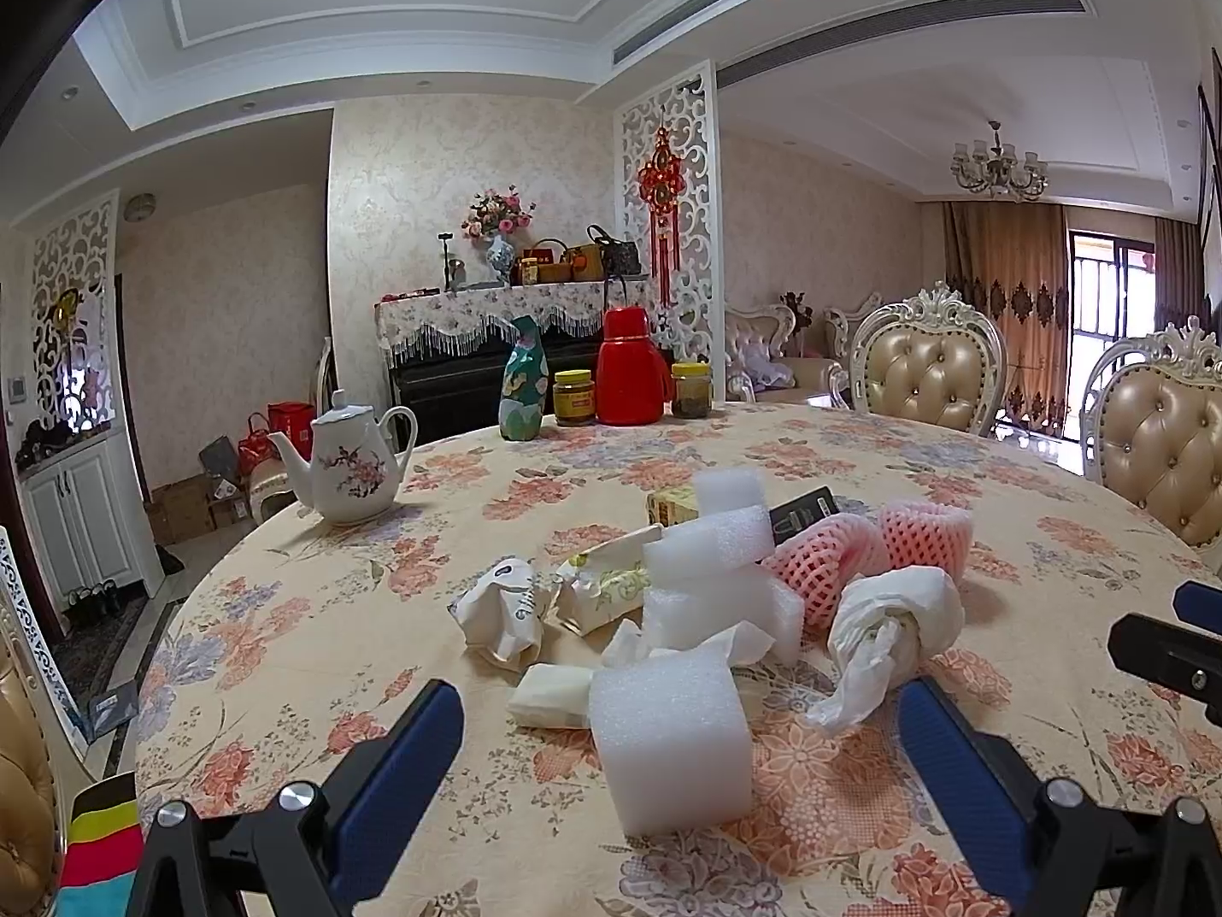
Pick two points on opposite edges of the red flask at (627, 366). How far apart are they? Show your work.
True size ≈ 14.5 cm
Edges: (596, 366), (667, 366)
Apparent size = 667 - 596 = 71 px
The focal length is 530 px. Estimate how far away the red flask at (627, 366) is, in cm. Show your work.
Depth = focal length × true size / apparent size = 530 × 14.5 / 71 = 108.2 cm
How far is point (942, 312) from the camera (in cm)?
137.3
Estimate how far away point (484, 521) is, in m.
0.59
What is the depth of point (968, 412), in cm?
132.4
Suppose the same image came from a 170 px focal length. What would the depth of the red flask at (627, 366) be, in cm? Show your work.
Depth = focal length × true size / apparent size = 170 × 14.5 / 71 = 34.7 cm
